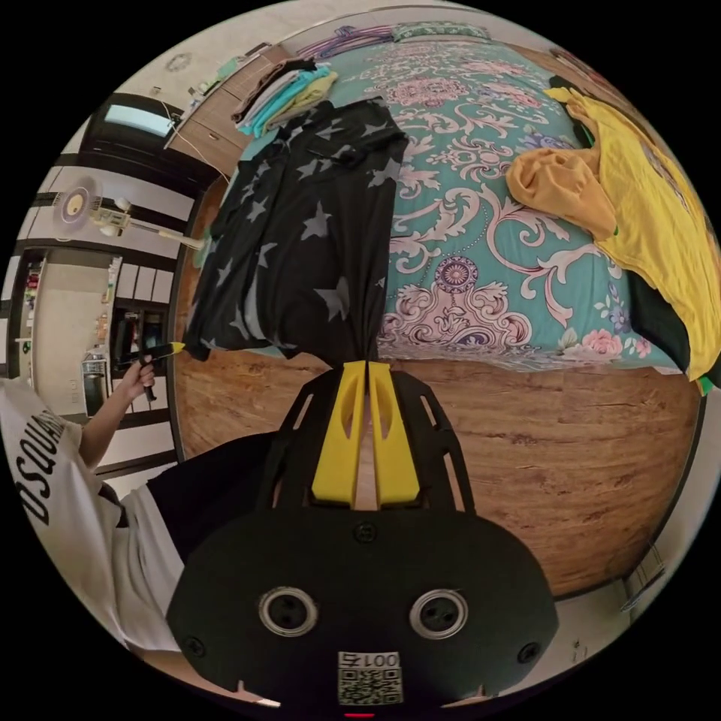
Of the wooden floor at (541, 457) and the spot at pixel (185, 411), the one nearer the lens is the wooden floor at (541, 457).
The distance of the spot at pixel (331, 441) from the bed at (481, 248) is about 288 millimetres.
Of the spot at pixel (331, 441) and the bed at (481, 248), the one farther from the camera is the bed at (481, 248).
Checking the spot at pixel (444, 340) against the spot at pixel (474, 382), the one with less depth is the spot at pixel (444, 340).
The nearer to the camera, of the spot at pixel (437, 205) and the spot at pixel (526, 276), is the spot at pixel (526, 276).
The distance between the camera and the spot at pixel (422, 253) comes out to 255 millimetres.
